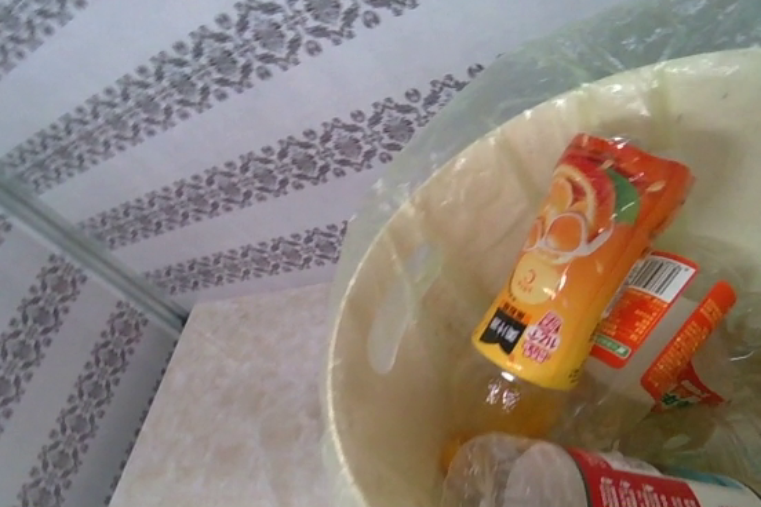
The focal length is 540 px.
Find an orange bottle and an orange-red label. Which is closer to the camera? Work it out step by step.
Orange bottle: at (615, 194), depth ~ 25.4 cm
Orange-red label: at (661, 376), depth ~ 30.8 cm
Comparison: 25.4 < 30.8
Closer to the camera: orange bottle
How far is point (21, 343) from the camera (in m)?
0.798
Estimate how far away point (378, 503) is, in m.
0.225
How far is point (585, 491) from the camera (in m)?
0.211
